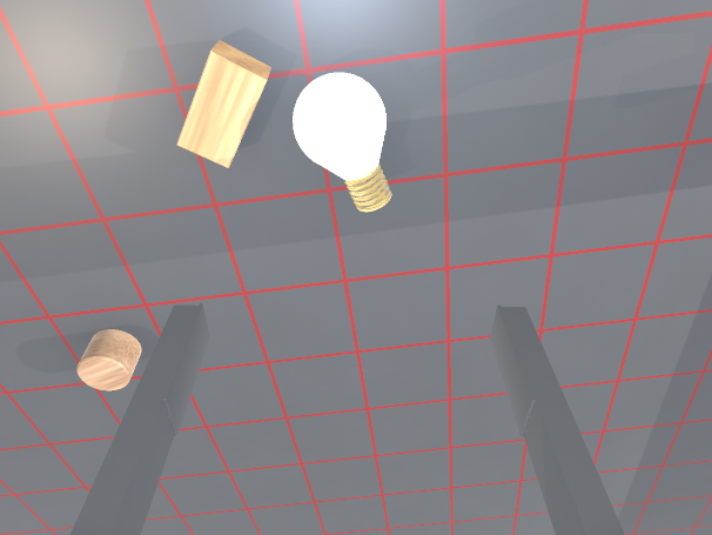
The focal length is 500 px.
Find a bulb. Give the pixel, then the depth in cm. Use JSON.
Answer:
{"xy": [344, 134], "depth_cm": 18.0}

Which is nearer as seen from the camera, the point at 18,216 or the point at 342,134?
the point at 342,134

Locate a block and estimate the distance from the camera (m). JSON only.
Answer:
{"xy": [223, 104], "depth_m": 0.189}

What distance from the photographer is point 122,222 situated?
24.0 cm

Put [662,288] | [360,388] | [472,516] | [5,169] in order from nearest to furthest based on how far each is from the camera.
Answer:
[5,169]
[662,288]
[360,388]
[472,516]

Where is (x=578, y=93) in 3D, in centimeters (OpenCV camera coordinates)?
(9.5, -7.4, 21.1)

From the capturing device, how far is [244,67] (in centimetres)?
18.3

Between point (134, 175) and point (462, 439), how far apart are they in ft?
0.903

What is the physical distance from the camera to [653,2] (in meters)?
0.191

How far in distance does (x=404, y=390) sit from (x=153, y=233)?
18.1cm

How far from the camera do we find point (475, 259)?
0.858 feet

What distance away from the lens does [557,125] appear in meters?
0.219

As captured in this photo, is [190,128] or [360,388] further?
[360,388]

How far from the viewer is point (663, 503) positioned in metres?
0.424

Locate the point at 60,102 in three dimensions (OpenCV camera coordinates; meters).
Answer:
(-0.122, -0.068, 0.205)

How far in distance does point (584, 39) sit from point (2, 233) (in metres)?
0.277

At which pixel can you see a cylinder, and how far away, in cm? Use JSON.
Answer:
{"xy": [109, 360], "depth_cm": 26.4}

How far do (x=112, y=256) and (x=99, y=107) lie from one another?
7.8 cm

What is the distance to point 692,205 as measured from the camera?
24.7 cm

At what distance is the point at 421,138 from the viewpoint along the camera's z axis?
220 millimetres
